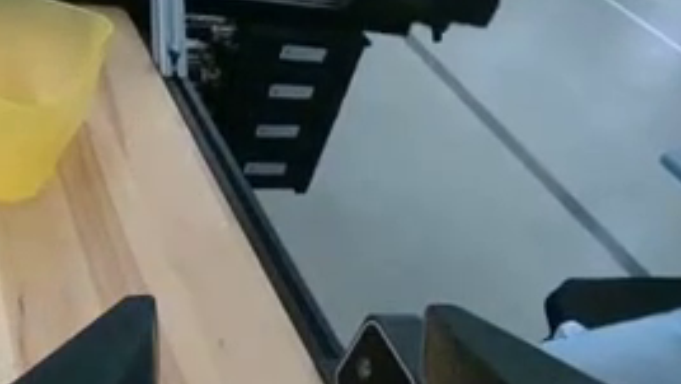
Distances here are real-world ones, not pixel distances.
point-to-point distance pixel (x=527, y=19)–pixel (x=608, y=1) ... 0.89 metres.
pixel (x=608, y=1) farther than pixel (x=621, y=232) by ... 2.13 metres.
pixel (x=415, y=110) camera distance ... 2.89 metres.
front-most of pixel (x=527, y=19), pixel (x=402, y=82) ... Pixel (x=402, y=82).
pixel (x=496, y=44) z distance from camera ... 3.67 metres.
